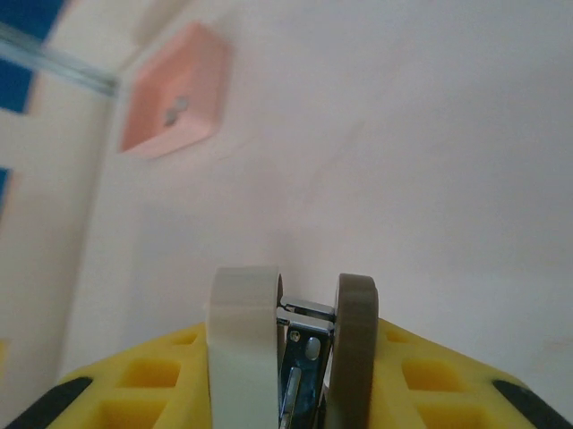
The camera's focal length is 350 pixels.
How far apart, point to point, are pixel (133, 210) and pixel (395, 307) in m? Answer in a sentence. -> The distance from pixel (133, 210) to pixel (395, 307) is 0.424 metres.
I need the actual distance from pixel (352, 157) to pixel (339, 14), not the on-screen one. Use m. Answer in a sentence. -> Between pixel (352, 157) and pixel (339, 14), the distance is 0.129 metres.
What's the 3D distance pixel (295, 202) to pixel (39, 192) in m? Answer in a sentence. -> As the crow flies, pixel (295, 202) to pixel (39, 192) is 0.622 metres.
What's the z-distance of pixel (39, 192) from the camera in m? Answer in a sentence. -> From the lens, pixel (39, 192) is about 0.669 metres away.
